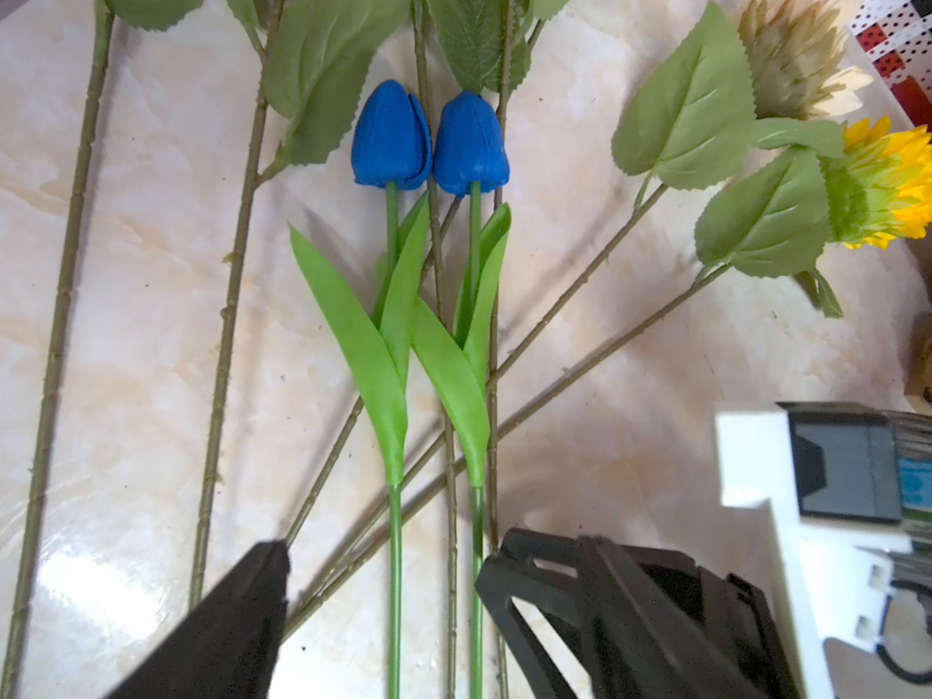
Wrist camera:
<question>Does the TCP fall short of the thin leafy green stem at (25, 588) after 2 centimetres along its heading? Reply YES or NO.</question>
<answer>YES</answer>
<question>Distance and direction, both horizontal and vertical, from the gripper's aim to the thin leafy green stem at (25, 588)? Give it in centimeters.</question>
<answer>left 14.6, then down 6.6</answer>
